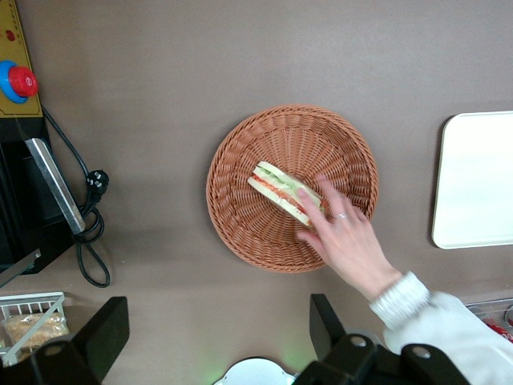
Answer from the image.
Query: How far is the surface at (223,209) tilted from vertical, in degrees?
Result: 30
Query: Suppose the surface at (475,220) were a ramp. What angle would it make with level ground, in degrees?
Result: 1
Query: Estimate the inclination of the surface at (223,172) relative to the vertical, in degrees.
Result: 30
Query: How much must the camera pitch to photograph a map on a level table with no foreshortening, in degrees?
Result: 15
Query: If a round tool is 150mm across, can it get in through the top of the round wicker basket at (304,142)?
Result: Yes
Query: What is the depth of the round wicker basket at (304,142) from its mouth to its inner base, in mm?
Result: 43
